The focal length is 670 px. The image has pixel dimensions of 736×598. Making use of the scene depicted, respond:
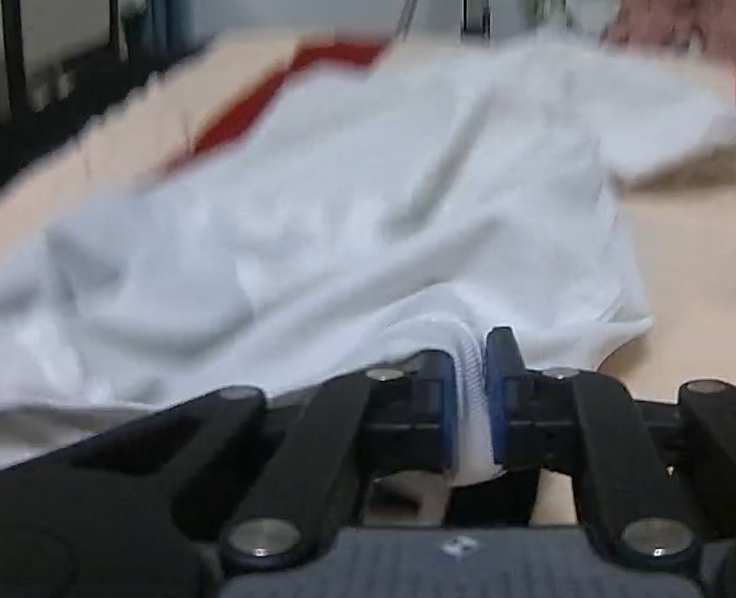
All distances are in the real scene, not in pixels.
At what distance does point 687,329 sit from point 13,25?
128.7 centimetres

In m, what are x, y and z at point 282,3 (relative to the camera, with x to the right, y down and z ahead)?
(-0.261, -0.821, 1.757)

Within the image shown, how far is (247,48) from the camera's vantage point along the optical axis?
0.651 meters

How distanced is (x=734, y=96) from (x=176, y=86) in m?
0.490

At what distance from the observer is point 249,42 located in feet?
2.182

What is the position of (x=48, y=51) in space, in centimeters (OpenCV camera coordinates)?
(-67.7, -47.4, 120.6)

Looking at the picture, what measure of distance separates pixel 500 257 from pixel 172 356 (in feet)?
0.356

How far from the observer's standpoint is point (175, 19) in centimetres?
182.7

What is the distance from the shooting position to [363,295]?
19.6 centimetres

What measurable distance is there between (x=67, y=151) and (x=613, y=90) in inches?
15.25

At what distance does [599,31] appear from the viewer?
108.7 cm

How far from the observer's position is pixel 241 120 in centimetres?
49.6

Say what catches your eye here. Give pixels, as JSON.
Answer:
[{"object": "white T-shirt", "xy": [381, 212]}]

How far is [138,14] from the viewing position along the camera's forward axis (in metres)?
1.738

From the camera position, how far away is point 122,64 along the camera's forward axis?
62.7 centimetres
